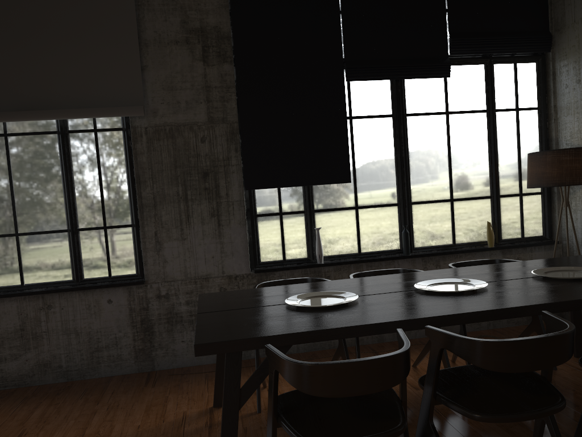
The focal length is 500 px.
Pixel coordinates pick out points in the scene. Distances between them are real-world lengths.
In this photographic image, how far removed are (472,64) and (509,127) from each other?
2.90ft

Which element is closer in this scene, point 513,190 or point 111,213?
point 111,213

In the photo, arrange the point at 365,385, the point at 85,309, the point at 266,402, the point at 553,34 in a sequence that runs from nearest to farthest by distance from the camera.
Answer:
the point at 365,385 → the point at 266,402 → the point at 85,309 → the point at 553,34

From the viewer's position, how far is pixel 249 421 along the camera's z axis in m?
4.05

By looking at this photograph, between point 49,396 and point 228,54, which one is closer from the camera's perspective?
point 49,396

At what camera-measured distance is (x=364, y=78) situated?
5.70 m

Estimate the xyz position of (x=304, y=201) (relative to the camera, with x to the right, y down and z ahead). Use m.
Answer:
(0.15, -0.38, 5.77)

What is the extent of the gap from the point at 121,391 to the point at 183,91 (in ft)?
10.3

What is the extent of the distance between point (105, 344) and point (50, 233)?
4.32ft

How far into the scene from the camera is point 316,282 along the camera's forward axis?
4.46 metres

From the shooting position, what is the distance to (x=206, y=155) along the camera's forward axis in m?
5.46

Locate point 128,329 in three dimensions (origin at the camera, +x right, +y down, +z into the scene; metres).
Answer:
(-1.75, 1.02, 5.43)

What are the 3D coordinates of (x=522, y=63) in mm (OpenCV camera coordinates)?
(2810, -2076, 6111)

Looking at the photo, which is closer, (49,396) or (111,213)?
(49,396)

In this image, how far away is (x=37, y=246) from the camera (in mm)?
5330

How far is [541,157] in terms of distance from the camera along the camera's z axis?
531 cm

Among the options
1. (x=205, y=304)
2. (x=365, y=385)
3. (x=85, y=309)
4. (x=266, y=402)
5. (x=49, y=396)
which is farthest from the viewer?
(x=85, y=309)

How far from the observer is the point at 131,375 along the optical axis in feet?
17.7

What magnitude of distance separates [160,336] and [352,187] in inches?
107

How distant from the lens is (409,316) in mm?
3011

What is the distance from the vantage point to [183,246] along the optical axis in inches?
216

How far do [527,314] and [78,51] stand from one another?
480 centimetres

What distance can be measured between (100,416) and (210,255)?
6.37 ft
